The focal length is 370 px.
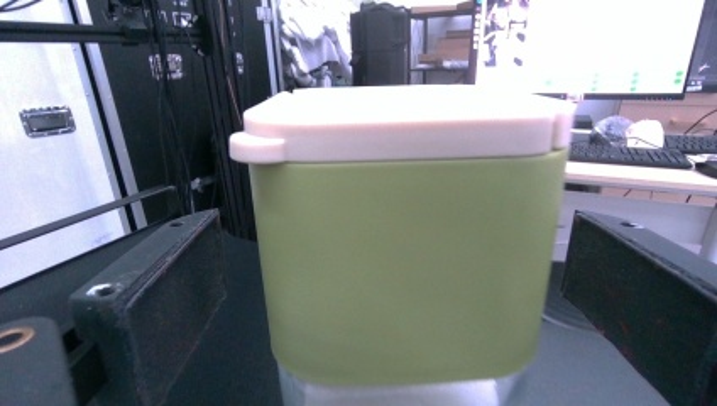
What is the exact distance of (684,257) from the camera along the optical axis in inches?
2.73

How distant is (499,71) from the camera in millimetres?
1238

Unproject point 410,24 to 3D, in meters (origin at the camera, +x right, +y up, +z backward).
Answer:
(0.315, 1.074, -2.212)

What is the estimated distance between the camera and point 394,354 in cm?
7.1

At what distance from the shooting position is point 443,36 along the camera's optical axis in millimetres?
2792

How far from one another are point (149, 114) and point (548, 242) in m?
1.940

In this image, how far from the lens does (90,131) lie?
60.33 inches

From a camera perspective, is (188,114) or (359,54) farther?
(359,54)

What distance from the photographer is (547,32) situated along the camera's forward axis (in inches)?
45.02

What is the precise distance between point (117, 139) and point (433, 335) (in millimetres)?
1877

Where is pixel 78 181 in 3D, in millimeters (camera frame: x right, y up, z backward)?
(-1171, 85, -1528)

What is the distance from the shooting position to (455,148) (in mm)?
56

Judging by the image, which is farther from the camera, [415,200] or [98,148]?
[98,148]

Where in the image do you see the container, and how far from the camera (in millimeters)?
(406, 261), 63 millimeters

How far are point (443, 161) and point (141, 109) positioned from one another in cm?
191.5

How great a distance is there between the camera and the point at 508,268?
64 mm

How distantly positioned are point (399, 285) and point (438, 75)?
325.1 cm

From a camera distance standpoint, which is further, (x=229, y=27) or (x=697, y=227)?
(x=697, y=227)
